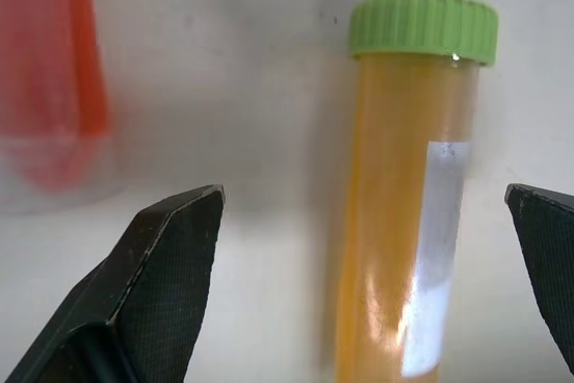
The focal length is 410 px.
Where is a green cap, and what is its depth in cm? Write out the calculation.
Position in the image: (428, 24)
Edges: (350, 22), (497, 32)
Size in the image = √((497 - 350)² + (32 - 22)²) = 147 px
Actual size ≈ 3.5 cm
Depth = focal length × actual size / size in the image = 410 × 3.5 / 147 = 9.8 cm
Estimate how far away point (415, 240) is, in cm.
10.1
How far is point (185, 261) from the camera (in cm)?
7.7
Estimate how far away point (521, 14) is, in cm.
11.4
